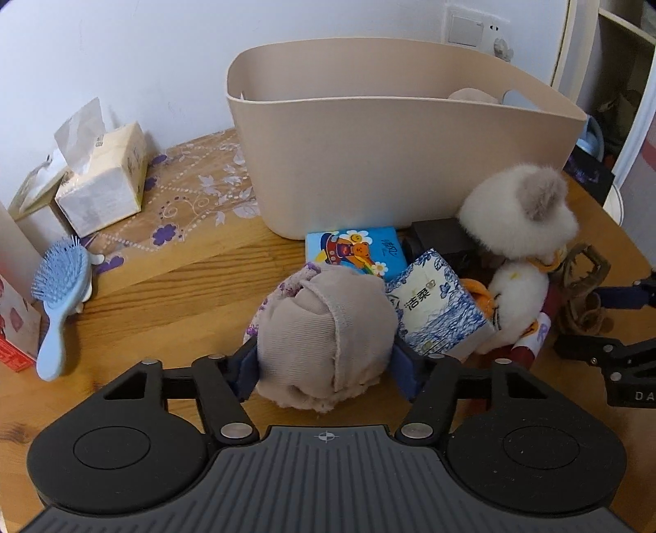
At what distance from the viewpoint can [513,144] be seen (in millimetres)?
163

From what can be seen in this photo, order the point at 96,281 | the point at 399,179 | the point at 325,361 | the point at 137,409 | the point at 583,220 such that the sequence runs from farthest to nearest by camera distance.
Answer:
1. the point at 583,220
2. the point at 96,281
3. the point at 399,179
4. the point at 325,361
5. the point at 137,409

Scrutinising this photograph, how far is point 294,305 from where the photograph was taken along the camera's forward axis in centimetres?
12.0

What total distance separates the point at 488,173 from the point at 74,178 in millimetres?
358

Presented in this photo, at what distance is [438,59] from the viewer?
0.284 m

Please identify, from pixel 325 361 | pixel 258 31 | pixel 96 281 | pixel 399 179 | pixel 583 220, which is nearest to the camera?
pixel 325 361

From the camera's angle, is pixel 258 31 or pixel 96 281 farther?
pixel 258 31

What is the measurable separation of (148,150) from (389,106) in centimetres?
35.1

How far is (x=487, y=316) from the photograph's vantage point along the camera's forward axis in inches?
5.89

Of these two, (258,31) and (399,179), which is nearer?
(399,179)

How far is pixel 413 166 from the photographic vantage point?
17.3cm

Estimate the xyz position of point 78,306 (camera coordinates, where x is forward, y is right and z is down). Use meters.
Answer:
(0.194, -0.209, 0.032)

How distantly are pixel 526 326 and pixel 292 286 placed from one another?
12.8 cm

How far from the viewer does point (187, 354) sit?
18.1 centimetres

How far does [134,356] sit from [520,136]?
11.90 inches

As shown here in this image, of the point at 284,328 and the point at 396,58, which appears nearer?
the point at 284,328

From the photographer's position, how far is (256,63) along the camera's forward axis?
253 millimetres

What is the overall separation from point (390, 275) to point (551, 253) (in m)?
0.105

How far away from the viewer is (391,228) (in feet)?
0.702

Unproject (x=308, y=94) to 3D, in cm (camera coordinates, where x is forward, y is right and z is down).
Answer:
(30.1, -2.0, -19.5)

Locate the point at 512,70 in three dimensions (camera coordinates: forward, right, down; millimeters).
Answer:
(243, 210, -224)

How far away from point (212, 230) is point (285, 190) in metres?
0.099

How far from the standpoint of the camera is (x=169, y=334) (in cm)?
18.9
